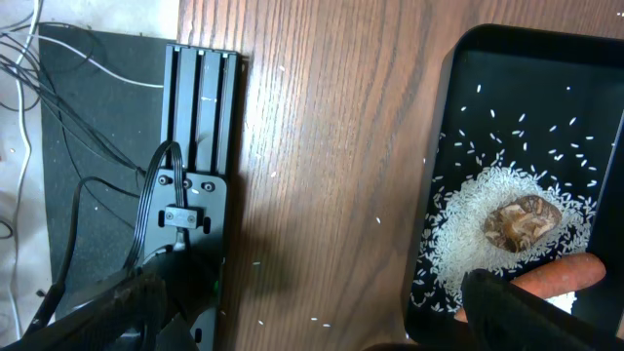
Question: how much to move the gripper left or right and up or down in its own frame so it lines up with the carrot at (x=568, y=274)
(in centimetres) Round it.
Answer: It's 23 cm right and 13 cm down.

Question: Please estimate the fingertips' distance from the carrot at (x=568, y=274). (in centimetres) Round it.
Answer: 30 cm in a straight line.

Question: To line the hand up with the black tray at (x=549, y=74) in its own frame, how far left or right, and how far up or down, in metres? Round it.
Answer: It's 0.20 m right and 0.03 m up.

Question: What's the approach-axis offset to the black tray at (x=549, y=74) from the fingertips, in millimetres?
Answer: Roughly 213 mm.

